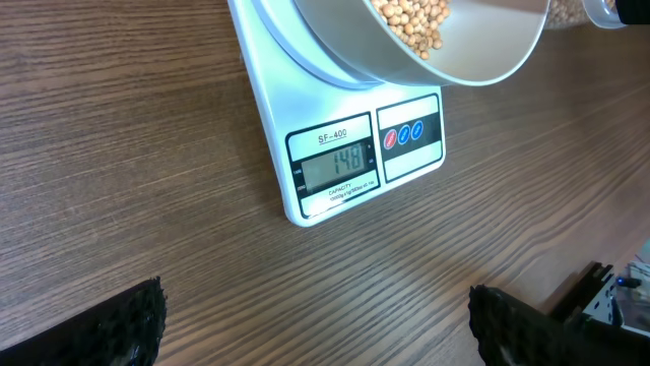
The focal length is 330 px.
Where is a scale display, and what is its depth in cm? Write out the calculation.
Location: (335, 166)
Edge pixels: (329, 153), (338, 179)
Size in the image = sqrt((338 - 329)^2 + (179 - 153)^2) = 28 px
Real size ≈ 1.8 cm
Distance from the camera = focal length * real size / size in the image = 330 * 1.8 / 28 = 21.2 cm
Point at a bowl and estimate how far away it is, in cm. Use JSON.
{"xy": [491, 29], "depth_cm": 20.1}
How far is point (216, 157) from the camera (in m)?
0.19
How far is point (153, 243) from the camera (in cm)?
17.7
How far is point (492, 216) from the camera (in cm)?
34.3
